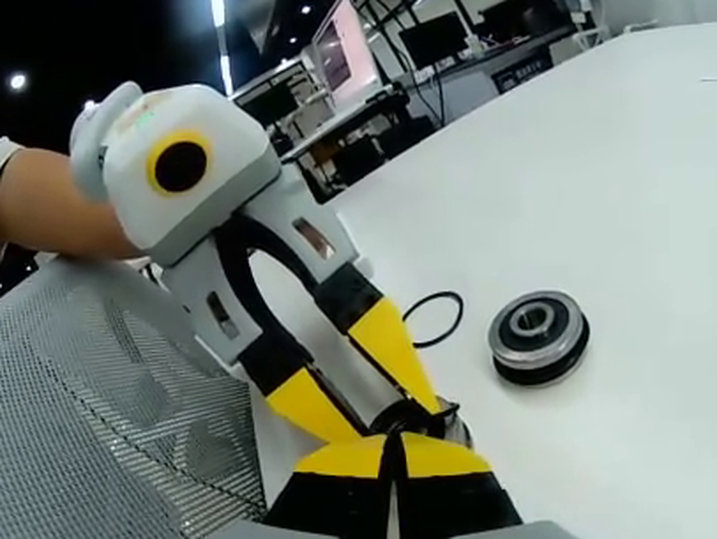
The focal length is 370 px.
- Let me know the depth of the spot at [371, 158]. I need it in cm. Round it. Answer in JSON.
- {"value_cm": 326}
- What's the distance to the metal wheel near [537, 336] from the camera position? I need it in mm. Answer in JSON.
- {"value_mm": 137}
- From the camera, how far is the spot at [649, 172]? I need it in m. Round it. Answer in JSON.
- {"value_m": 0.20}
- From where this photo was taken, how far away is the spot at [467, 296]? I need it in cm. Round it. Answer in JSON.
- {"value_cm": 22}
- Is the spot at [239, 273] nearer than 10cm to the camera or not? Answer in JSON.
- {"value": false}
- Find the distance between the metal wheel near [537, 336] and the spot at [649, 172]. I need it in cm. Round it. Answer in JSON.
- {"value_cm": 18}
